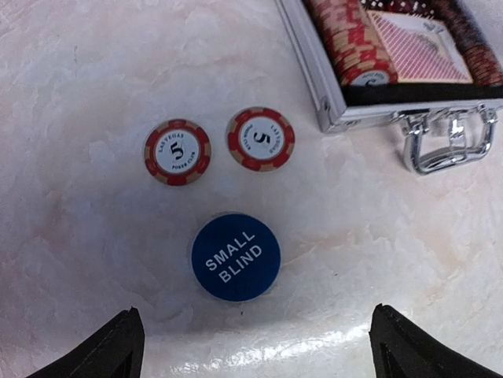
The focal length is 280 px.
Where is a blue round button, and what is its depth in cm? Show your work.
Position in the image: (236, 256)
Edges: (205, 226), (267, 288)
Size in pixels = √((267 − 205)² + (288 − 226)²) = 88 px
Physical size ≈ 4.9 cm
Depth = focal length × physical size / size in pixels = 280 × 4.9 / 88 = 15.6 cm
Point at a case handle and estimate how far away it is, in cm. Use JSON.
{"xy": [454, 155], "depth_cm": 16.5}
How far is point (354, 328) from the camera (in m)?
0.152
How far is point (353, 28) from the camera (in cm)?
13.6
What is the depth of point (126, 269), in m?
0.144
